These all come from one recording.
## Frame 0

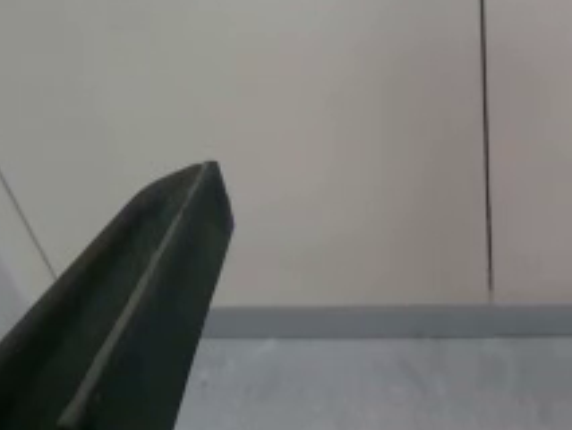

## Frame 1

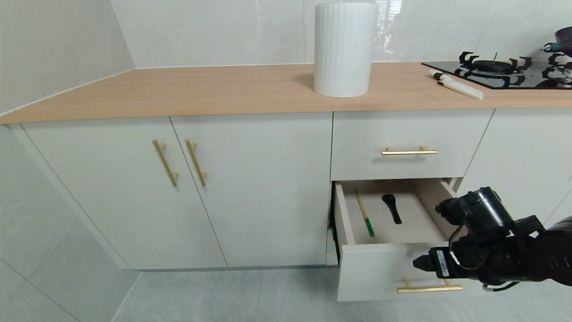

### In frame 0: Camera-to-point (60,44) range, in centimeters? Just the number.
69.7

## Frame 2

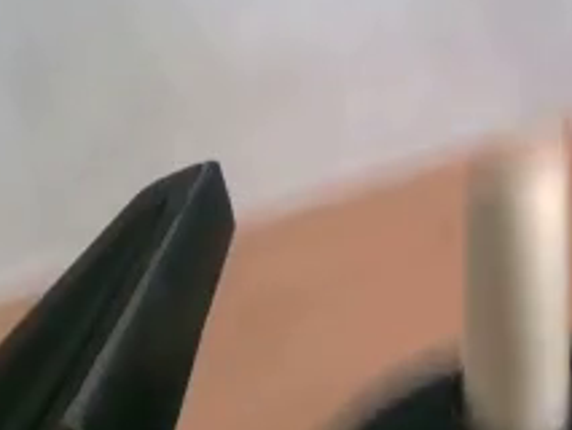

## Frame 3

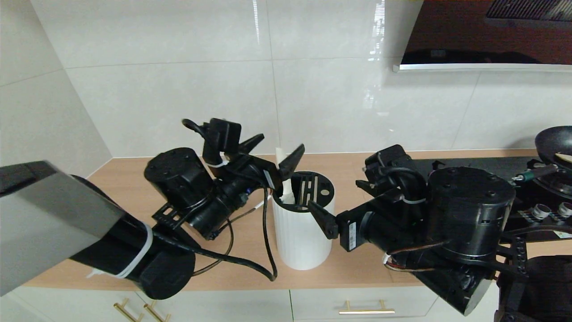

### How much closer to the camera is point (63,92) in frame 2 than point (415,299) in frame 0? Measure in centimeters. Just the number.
21.4

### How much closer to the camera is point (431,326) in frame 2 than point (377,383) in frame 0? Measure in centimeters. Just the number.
36.2

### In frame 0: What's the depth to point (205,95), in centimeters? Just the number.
71.0

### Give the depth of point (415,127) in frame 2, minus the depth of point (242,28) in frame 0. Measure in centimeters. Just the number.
11.9

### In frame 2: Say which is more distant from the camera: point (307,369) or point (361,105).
point (361,105)

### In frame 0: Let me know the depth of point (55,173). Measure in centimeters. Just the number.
79.4

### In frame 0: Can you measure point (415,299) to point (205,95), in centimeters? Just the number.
29.0

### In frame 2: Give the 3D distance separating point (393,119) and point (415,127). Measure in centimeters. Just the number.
2.5

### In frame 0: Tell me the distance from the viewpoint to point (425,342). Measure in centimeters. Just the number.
96.2

